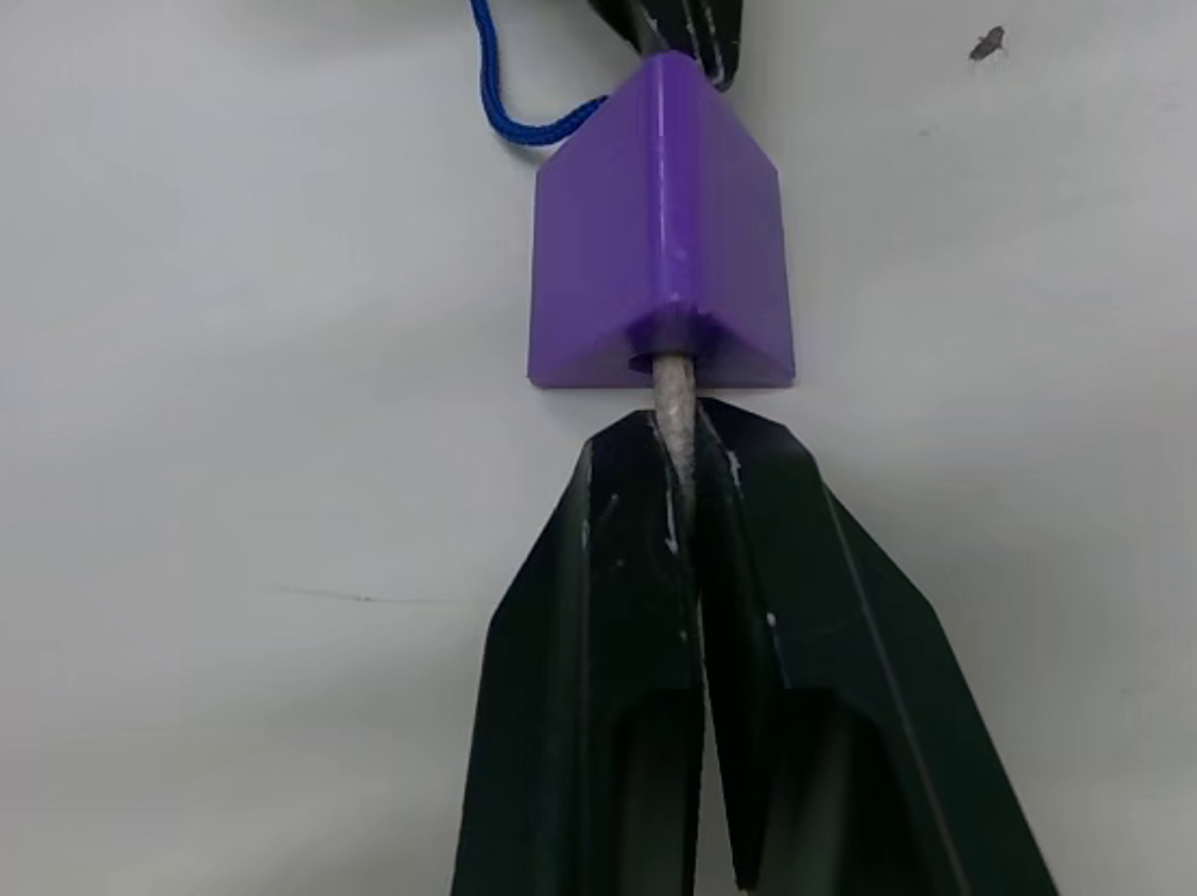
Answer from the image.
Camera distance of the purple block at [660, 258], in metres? Approximately 0.085 metres
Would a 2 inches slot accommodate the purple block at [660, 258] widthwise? Yes
